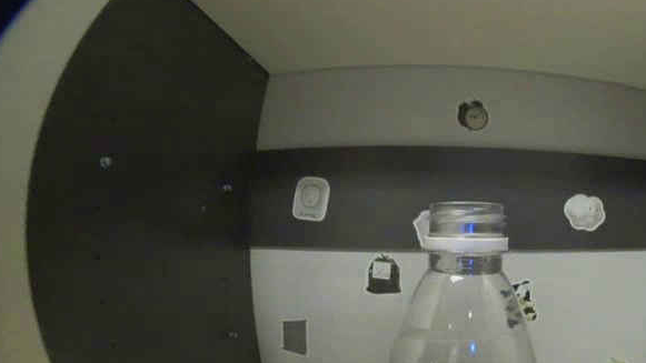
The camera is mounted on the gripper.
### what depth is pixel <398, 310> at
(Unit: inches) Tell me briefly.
Depth: 12.9 inches.

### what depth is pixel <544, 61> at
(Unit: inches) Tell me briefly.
Depth: 12.2 inches.

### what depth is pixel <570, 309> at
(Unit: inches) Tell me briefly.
Depth: 10.8 inches.

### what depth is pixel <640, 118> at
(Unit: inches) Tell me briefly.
Depth: 11.4 inches.

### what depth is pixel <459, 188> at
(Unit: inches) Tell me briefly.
Depth: 13.1 inches.

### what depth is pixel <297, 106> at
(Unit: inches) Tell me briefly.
Depth: 15.7 inches.

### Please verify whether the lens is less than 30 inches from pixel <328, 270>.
Yep.

